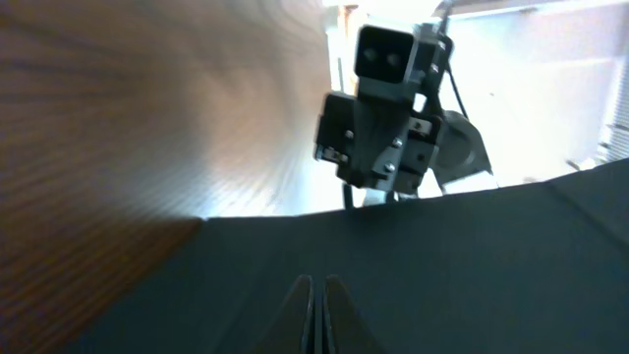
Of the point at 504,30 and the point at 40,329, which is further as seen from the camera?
the point at 504,30

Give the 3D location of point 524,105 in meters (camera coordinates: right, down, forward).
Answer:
(1.616, -0.557, 2.463)

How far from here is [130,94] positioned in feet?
0.67

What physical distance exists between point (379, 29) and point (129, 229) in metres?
0.21

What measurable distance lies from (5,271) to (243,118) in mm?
250

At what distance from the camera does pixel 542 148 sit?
2.67m

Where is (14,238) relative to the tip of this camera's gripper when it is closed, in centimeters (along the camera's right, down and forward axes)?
(-13.3, -0.7, 4.5)

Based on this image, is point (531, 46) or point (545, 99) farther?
point (545, 99)

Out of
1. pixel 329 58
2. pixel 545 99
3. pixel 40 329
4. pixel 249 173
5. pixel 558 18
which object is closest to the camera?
pixel 40 329

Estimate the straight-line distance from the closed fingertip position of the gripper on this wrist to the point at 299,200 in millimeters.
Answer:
457

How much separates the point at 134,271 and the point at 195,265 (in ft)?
0.12

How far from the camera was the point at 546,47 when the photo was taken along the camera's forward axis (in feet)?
7.15

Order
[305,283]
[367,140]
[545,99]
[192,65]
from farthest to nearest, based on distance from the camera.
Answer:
[545,99]
[192,65]
[367,140]
[305,283]

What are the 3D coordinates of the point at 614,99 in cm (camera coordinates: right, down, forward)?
(220.3, -57.3, 233.6)

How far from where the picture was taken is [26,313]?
0.472ft

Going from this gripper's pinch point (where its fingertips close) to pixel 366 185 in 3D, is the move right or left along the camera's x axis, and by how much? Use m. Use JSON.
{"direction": "right", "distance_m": 0.037}

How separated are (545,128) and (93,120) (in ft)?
10.22

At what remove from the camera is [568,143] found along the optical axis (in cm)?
260.7

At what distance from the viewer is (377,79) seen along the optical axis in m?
0.24

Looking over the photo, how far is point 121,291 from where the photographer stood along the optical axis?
0.634ft

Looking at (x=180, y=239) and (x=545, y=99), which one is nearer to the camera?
(x=180, y=239)

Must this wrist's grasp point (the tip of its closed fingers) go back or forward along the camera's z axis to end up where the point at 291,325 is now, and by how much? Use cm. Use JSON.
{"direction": "back", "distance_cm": 3.2}

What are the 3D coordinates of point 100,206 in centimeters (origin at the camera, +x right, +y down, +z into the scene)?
(-12.4, 1.6, 18.1)

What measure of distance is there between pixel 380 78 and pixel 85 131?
0.630 feet

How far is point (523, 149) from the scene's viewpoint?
106.07 inches

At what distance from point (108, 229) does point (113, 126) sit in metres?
0.06

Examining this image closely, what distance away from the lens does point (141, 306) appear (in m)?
0.19
